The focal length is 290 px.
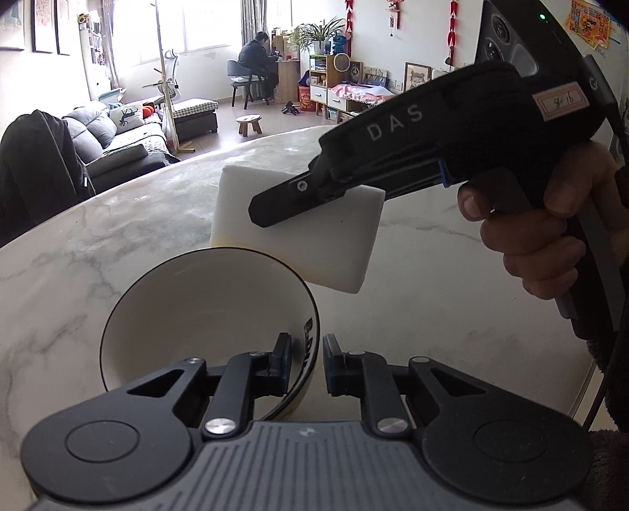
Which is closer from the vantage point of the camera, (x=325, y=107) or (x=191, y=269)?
(x=191, y=269)

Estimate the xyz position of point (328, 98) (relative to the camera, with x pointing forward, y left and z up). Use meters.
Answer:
(2.893, -0.246, 1.941)

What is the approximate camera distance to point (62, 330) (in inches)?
7.87

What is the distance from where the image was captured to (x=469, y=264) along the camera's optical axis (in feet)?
0.823

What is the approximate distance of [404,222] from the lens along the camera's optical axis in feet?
0.989

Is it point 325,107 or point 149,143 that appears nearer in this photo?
point 149,143

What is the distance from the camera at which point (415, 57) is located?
1.966m

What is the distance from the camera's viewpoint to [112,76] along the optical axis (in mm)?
2852

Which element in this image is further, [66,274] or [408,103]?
[66,274]

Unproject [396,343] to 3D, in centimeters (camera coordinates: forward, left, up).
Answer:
(19.5, -6.3, -5.1)

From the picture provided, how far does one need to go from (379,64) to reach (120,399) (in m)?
3.244

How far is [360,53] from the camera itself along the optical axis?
2.493 metres

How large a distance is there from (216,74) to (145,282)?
481.8 cm

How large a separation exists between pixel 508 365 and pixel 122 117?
10.738 ft

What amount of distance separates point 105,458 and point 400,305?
21.4 cm

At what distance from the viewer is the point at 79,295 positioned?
0.232 m

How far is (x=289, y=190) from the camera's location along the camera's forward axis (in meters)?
0.139

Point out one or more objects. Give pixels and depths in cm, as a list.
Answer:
- marble table [79,251]: 28.4 cm
- bowl [205,314]: 15.3 cm
- sponge [298,228]: 15.5 cm
